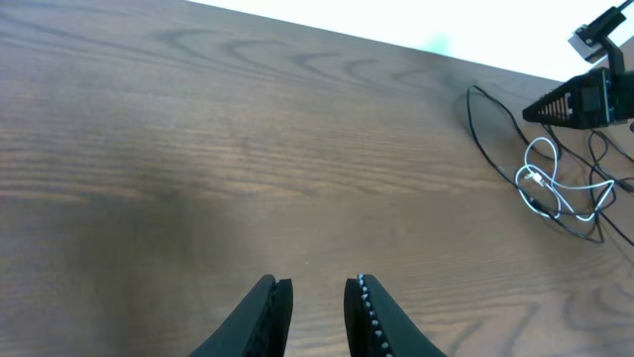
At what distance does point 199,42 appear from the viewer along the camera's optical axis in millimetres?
472

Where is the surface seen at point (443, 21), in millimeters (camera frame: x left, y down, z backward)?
(-253, -323, -654)

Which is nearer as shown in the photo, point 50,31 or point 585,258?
point 50,31

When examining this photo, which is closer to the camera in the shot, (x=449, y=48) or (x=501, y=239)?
(x=501, y=239)

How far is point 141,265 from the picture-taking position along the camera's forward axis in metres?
0.296

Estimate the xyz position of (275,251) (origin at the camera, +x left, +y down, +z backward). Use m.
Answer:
(0.048, 0.078, -0.351)

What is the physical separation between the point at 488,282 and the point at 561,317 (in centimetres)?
12.7

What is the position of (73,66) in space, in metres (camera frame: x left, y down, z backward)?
(0.291, -0.133, -0.377)

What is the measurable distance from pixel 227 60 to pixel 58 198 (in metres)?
0.282

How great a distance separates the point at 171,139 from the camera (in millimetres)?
375

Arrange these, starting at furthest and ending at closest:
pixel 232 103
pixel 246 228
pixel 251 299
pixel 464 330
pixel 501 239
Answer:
1. pixel 501 239
2. pixel 232 103
3. pixel 464 330
4. pixel 246 228
5. pixel 251 299

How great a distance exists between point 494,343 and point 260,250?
0.309 m

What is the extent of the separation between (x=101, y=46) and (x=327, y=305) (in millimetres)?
423

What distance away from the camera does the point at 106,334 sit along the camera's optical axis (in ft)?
0.857

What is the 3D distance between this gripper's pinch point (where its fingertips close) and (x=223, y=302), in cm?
24.4

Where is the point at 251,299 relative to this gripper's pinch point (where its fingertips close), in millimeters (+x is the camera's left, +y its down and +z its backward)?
(15, -5, 20)

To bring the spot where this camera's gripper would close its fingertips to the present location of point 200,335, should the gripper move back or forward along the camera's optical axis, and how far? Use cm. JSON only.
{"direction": "forward", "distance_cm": 18.9}

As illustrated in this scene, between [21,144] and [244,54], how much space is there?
0.299 metres

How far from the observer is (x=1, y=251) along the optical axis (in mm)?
265

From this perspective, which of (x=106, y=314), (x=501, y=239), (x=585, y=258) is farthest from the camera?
(x=585, y=258)

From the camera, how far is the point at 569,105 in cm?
40.1

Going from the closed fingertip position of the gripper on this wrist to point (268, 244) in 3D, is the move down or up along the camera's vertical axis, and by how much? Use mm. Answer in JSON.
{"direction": "down", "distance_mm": 37}

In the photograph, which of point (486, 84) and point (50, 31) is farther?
point (486, 84)

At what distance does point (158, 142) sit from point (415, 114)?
1.382 ft

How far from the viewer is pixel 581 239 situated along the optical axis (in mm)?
569

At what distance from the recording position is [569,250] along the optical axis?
0.540 metres

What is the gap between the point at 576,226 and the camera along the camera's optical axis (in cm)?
58.3
